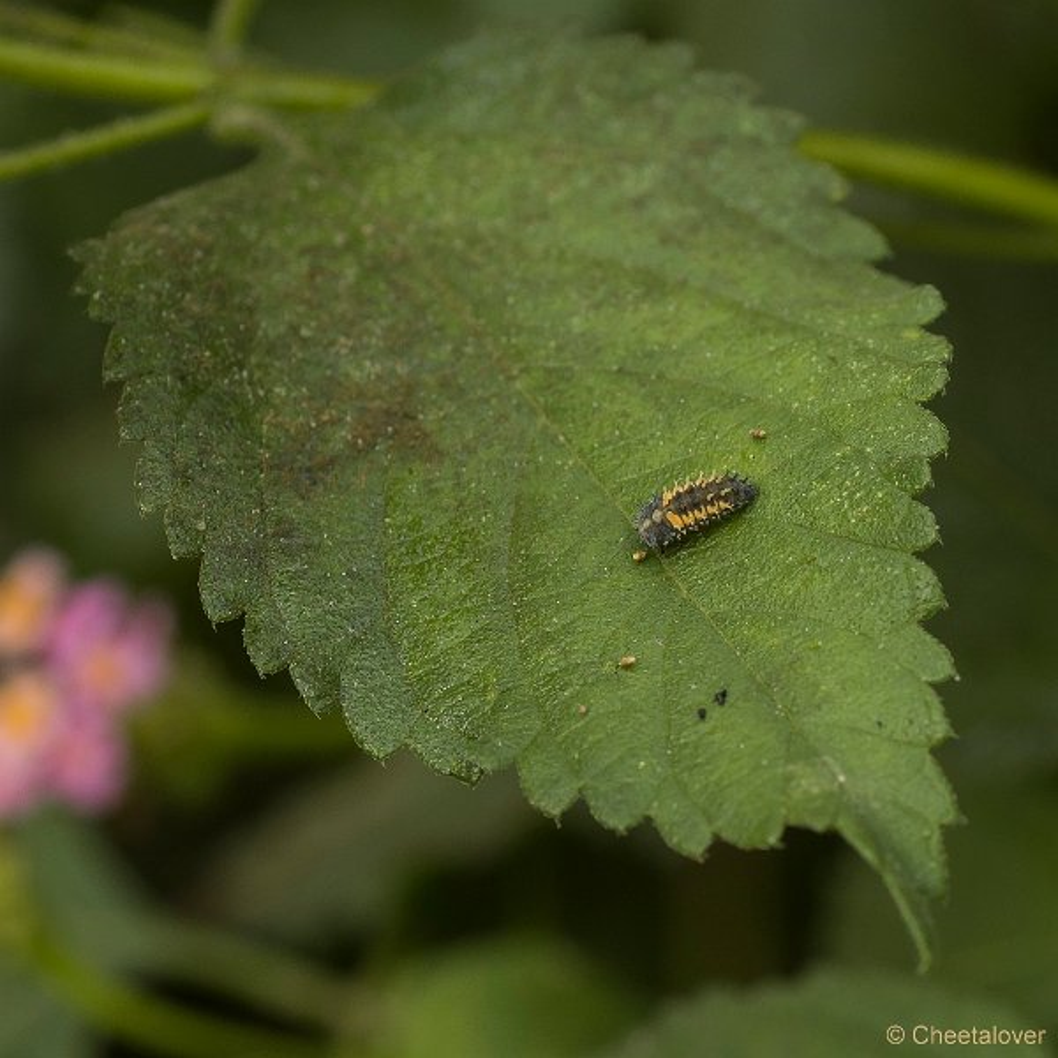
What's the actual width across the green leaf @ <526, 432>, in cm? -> It measures about 4.9 cm.
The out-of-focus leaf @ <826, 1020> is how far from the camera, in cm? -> Close to 14.5 cm.
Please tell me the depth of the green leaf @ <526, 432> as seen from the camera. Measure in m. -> Roughly 0.119 m.
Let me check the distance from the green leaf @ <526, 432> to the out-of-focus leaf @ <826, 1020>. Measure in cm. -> The distance is about 4.8 cm.
